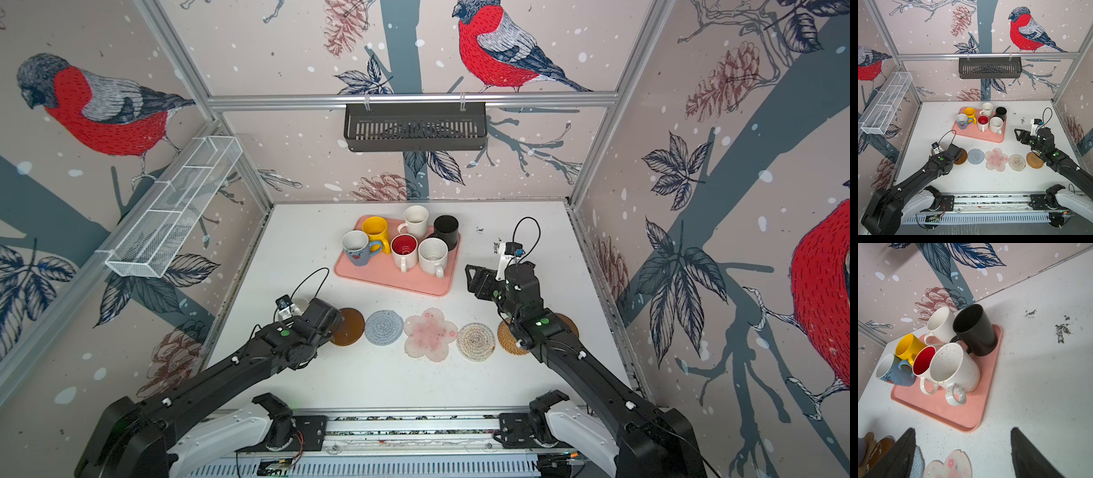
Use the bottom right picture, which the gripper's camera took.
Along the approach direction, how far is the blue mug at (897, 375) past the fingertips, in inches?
about 10.8 in

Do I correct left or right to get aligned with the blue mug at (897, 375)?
left

